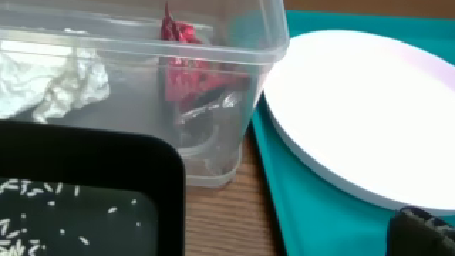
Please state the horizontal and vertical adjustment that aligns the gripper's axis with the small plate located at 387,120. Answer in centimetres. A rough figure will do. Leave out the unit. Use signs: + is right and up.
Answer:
+17, -12
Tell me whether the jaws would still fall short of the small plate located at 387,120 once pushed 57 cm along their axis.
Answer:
nope
